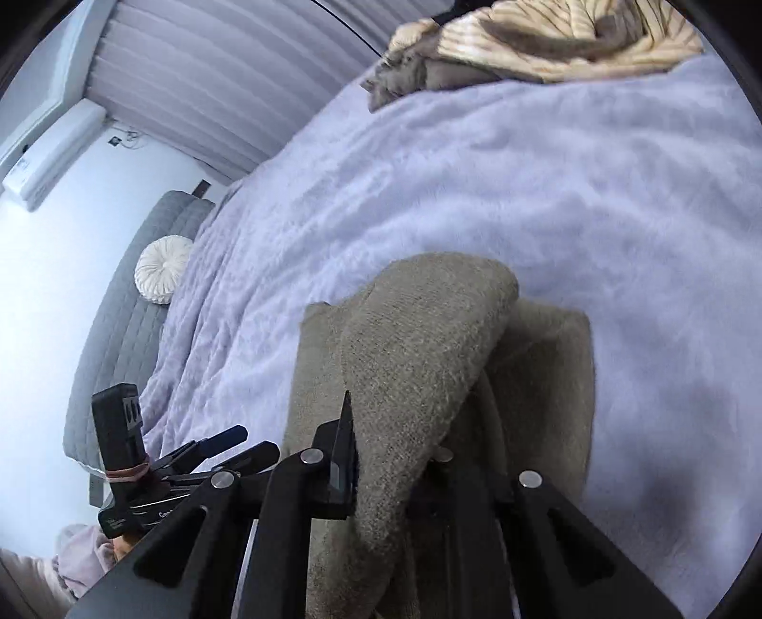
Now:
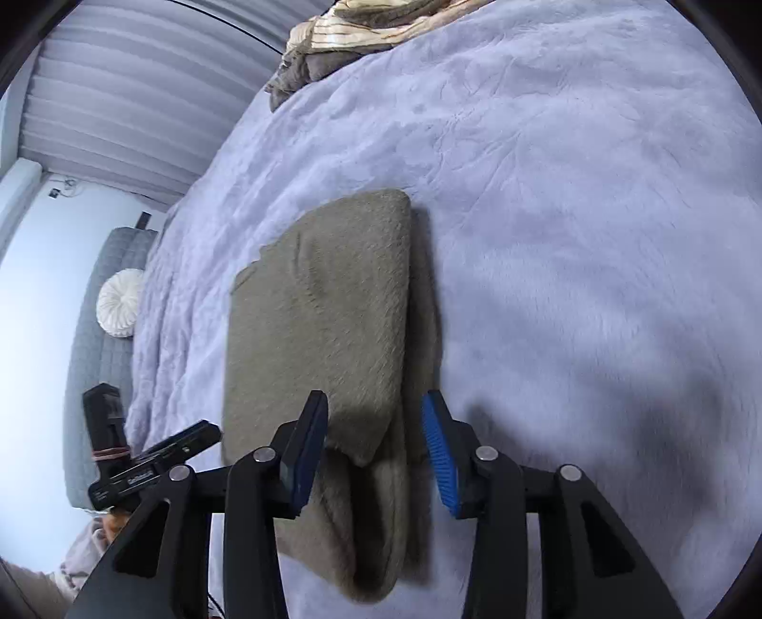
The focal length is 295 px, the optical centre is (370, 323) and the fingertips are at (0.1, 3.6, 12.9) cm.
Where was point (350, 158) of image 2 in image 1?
[511, 217]
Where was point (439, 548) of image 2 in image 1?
out of view
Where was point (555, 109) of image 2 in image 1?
[744, 263]
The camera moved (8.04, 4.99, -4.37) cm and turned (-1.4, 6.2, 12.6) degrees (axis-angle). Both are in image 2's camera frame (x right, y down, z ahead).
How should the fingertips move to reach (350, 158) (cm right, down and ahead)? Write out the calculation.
In image 1: (511, 217)
Lens distortion: too large to triangulate
Depth ≈ 23.5 cm
Right of the camera ≈ -1.8 cm
Down from the camera ≈ -14.8 cm
Offset = (right, down, depth) − fingertips = (-1.8, -14.8, 23.5) − (0.1, 3.6, 12.9) = (-1.9, -18.4, 10.6) cm
Would closing now pinch that exact spot? no
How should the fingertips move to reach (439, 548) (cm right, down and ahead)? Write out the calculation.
In image 1: out of view, so can't triangulate
Depth ≈ 12.1 cm
Right of the camera ≈ 3.7 cm
Down from the camera ≈ 12.1 cm
Offset = (right, down, depth) − fingertips = (3.7, 12.1, 12.1) − (0.1, 3.6, 12.9) = (3.6, 8.5, -0.8) cm
Would closing now pinch that exact spot? no
